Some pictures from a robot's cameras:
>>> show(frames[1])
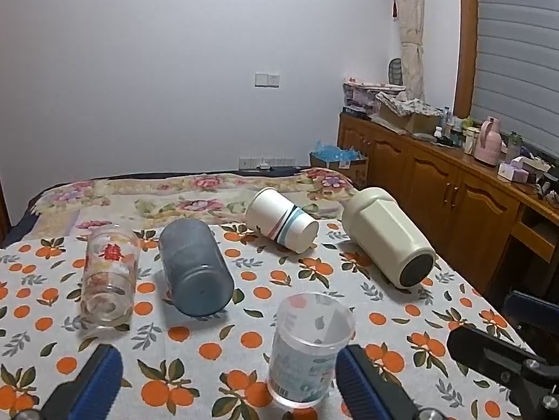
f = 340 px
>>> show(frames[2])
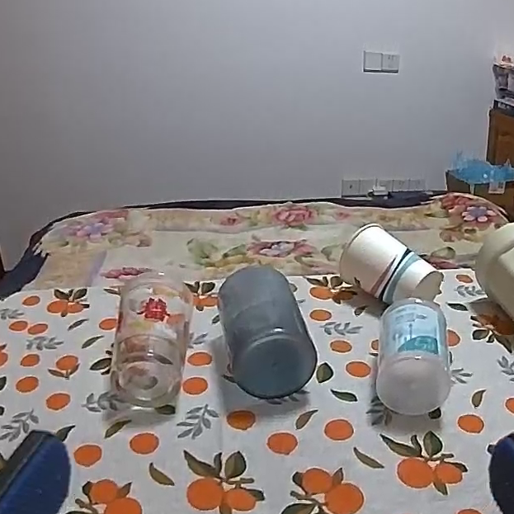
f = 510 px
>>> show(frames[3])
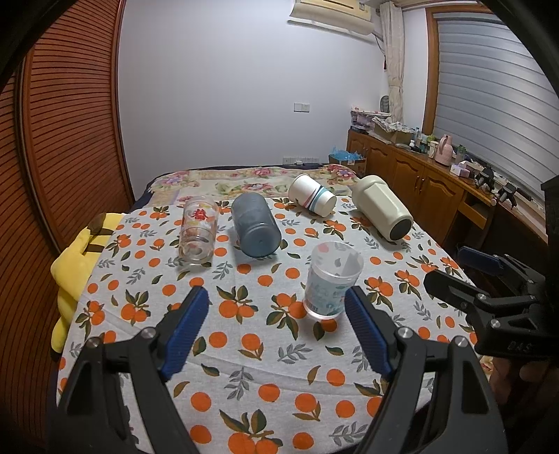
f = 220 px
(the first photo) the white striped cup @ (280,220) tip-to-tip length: 4.0 in
